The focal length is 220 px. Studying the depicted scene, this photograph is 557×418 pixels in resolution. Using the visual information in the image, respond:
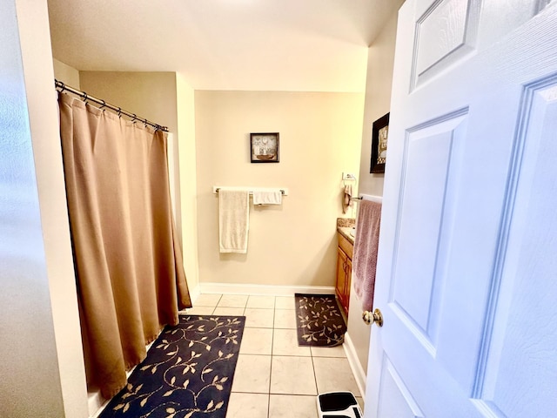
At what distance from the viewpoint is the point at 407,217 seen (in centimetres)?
70

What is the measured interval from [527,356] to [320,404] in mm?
1438

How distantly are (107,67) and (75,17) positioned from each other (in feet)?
2.27

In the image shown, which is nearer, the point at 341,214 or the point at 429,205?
the point at 429,205

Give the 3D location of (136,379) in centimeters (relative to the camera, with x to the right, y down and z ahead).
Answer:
(-101, 121, 156)

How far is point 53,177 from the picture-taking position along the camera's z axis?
0.95 metres

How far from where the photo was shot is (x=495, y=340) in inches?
16.0

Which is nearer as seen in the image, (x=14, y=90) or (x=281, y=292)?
(x=14, y=90)

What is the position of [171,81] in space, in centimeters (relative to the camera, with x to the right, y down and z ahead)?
(-103, -122, 209)

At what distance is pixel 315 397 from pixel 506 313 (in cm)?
155

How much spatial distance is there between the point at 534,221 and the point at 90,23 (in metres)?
2.32

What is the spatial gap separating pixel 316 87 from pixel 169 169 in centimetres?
175

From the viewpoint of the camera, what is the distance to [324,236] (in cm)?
267

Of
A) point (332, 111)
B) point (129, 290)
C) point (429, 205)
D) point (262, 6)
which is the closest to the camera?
point (429, 205)

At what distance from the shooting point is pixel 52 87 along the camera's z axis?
3.09 ft

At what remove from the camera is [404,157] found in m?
0.74

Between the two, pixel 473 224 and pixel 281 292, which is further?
pixel 281 292

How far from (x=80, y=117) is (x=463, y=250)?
172cm

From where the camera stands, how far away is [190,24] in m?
1.44

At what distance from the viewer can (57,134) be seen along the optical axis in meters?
0.98

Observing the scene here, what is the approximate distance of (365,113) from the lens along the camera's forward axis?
1693 millimetres

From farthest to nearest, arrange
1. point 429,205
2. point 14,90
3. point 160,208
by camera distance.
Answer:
point 160,208
point 14,90
point 429,205

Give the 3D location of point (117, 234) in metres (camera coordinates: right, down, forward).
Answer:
(-1.07, 0.17, 1.46)
